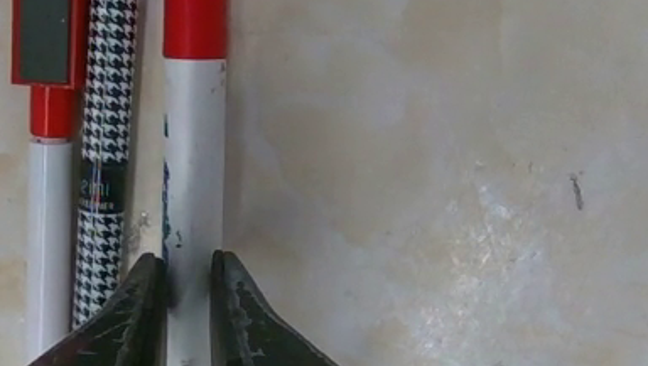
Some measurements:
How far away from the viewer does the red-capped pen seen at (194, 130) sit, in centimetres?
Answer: 14 cm
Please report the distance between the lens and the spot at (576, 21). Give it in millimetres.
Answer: 148 mm
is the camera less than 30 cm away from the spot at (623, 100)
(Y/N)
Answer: Y
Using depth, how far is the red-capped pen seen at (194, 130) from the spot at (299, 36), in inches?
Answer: 1 in
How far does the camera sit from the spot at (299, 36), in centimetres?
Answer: 15 cm
